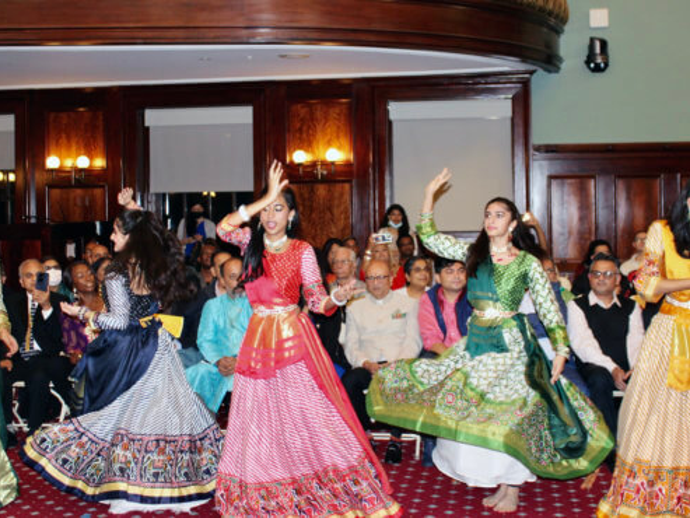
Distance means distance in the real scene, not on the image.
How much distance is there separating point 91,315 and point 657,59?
8676 millimetres

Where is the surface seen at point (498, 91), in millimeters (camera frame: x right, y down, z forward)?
(1903, -2068, 11690)

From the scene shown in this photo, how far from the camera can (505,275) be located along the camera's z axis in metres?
4.87

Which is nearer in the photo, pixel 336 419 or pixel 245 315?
pixel 336 419

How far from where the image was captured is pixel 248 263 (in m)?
4.75

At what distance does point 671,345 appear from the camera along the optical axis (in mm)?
4417

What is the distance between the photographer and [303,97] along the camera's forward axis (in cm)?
1203

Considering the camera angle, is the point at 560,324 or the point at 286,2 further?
the point at 286,2

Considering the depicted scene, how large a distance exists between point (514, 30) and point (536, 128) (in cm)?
175

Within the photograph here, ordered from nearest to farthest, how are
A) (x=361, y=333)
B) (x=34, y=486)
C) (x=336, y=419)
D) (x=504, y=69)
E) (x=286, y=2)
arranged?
1. (x=336, y=419)
2. (x=34, y=486)
3. (x=361, y=333)
4. (x=286, y=2)
5. (x=504, y=69)

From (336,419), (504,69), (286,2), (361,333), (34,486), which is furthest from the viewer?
(504,69)

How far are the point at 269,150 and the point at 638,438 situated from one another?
8.34m

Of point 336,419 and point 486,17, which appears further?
point 486,17

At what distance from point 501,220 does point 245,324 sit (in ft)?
6.85

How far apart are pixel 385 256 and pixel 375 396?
315 centimetres

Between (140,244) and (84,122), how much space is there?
8155 mm

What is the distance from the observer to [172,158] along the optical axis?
498 inches

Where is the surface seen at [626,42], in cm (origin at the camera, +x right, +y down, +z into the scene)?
(342, -263, 1146)

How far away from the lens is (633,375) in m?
4.57

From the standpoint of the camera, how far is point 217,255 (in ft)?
24.6

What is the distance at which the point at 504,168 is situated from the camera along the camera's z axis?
12108mm

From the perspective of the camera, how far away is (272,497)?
4.37 m

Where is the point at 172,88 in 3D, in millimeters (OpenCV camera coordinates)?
(-2198, -2174, 12213)
